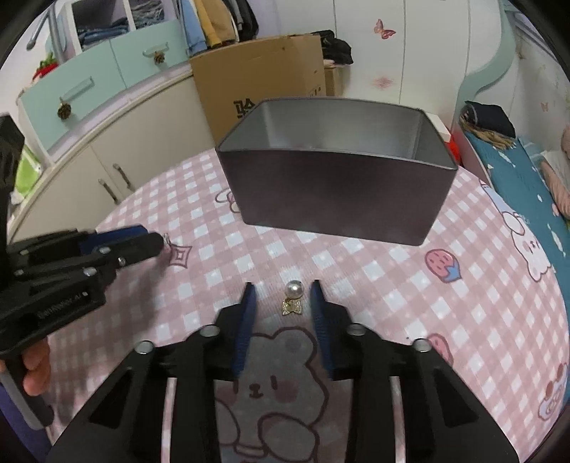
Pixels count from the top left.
Q: Along the viewing direction, how far away is the pearl earring located at x=294, y=296?
A: 0.128 m.
Q: Along the viewing direction, how far away is point x=222, y=77?
A: 0.639 m.
Q: Along the viewing direction, how far away is the metal box located at x=335, y=199?
A: 0.129 m.
Q: Along the viewing direction, how far away is point x=219, y=253?
A: 0.160 m.
Q: Along the viewing direction, how far away is point x=421, y=279?
A: 0.123 m.
Q: Along the viewing direction, how far away is point x=334, y=325?
A: 0.083 m.
Q: Find the depth of point x=256, y=121.
A: 0.167 m.
Q: Range to point x=301, y=117?
A: 0.179 m.
